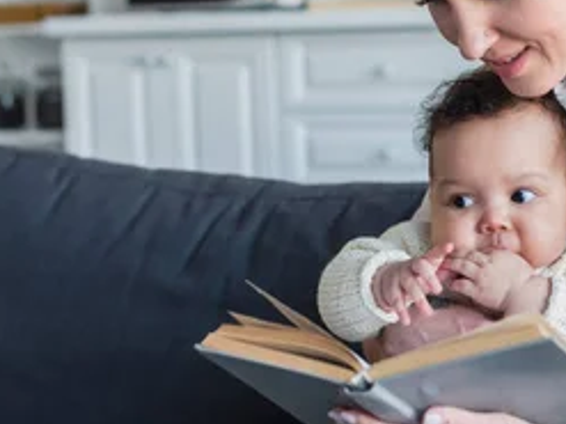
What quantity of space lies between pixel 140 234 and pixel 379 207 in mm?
347

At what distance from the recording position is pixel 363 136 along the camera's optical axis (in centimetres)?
448

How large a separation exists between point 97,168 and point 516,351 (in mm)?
1320

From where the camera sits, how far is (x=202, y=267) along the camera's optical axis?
7.80 ft

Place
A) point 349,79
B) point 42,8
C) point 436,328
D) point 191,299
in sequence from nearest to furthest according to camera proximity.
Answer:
point 436,328 < point 191,299 < point 349,79 < point 42,8

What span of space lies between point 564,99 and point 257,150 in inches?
114

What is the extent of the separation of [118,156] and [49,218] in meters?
2.36

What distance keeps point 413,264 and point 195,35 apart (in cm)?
307

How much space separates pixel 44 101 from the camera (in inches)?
212

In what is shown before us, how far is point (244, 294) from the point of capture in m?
2.32

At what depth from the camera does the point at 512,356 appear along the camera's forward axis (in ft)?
4.49

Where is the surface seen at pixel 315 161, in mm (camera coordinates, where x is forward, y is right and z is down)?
(4562, 75, -118)

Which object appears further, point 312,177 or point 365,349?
point 312,177

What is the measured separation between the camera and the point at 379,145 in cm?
446

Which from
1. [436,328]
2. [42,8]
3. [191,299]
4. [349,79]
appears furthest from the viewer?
[42,8]

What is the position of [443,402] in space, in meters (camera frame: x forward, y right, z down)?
(1.47, 0.12, 0.14)

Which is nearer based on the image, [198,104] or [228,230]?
[228,230]

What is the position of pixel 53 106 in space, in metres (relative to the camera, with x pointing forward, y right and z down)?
(5.36, -0.63, -0.29)

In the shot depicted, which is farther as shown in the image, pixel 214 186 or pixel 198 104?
pixel 198 104

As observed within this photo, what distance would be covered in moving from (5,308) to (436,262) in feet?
3.13

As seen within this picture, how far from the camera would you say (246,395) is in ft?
7.51

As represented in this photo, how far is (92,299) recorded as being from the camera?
2446 mm

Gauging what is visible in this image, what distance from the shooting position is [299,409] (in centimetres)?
163
